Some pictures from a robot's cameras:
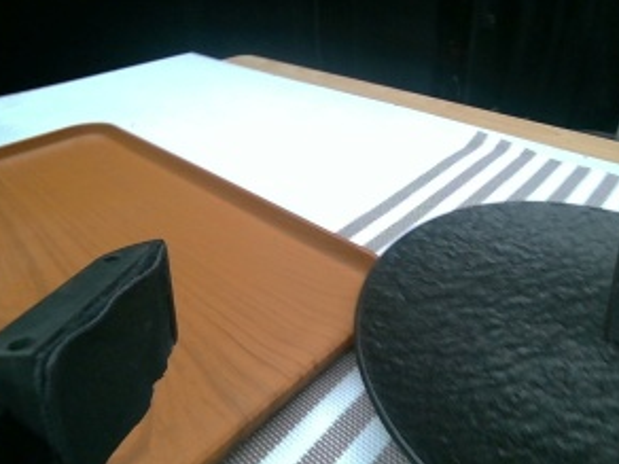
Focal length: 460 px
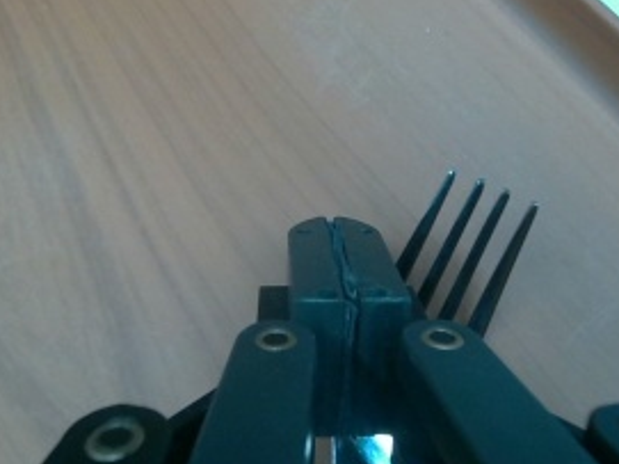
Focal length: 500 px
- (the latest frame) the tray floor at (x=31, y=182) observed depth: 127 millimeters.
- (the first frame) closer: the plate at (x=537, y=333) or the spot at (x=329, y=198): The plate at (x=537, y=333).
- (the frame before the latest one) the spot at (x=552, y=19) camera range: 1571 millimeters.
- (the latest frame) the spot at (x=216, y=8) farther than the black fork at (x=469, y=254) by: 22 millimeters.
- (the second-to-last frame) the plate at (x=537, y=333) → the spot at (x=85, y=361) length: 202 millimeters.
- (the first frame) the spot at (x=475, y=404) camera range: 179 millimeters.
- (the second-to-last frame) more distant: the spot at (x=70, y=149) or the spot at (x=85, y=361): The spot at (x=70, y=149).
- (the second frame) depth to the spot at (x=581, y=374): 108 millimeters.
